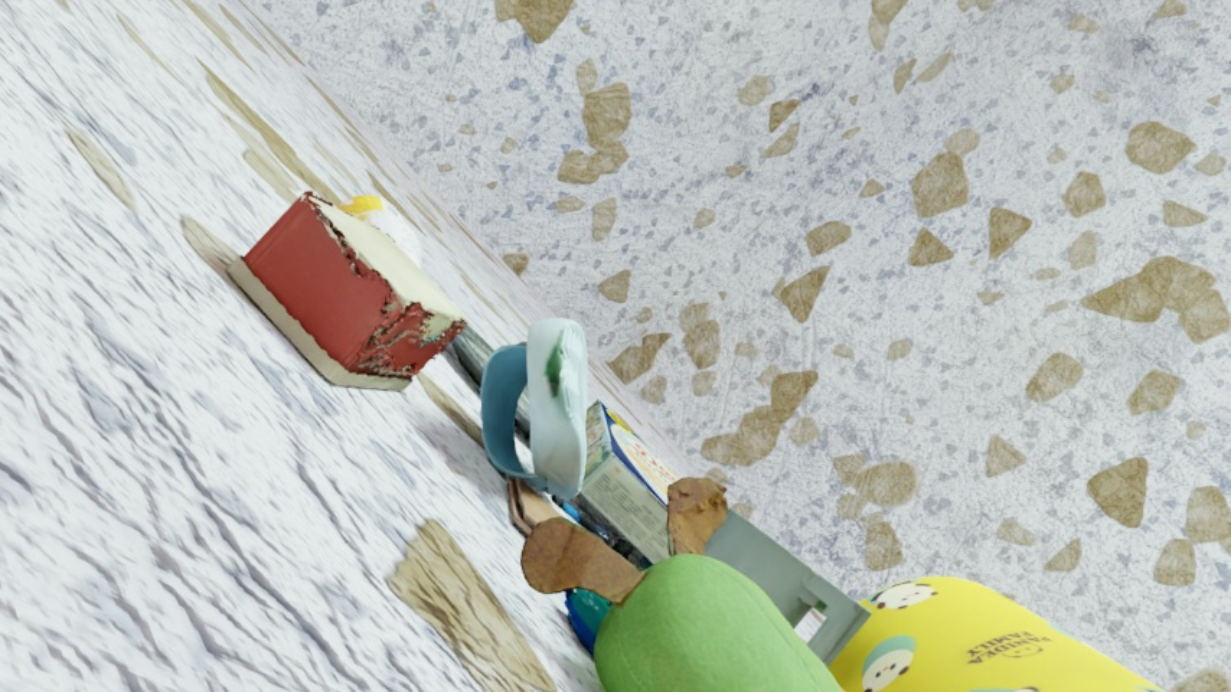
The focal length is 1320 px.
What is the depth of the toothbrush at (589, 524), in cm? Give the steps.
Opposite edges: (547, 495), (644, 564)
Actual size across the view ≈ 8.8 cm
Size in pixels = √((644 - 547)² + (564 - 495)²) = 119 px
Depth = focal length · actual size / size in pixels = 1320 · 8.8 / 119 = 97.6 cm
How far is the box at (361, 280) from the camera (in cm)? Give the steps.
Opposite edges: (273, 225), (421, 371)
Actual size across the view ≈ 11.8 cm
Size in pixels = √((421 - 273)² + (371 - 225)²) = 208 px
Depth = focal length · actual size / size in pixels = 1320 · 11.8 / 208 = 74.9 cm
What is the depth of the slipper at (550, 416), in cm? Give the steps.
Opposite edges: (557, 318), (557, 499)
Actual size across the view ≈ 12.3 cm
Size in pixels = 499 - 318 = 181 px
Depth = focal length · actual size / size in pixels = 1320 · 12.3 / 181 = 89.7 cm
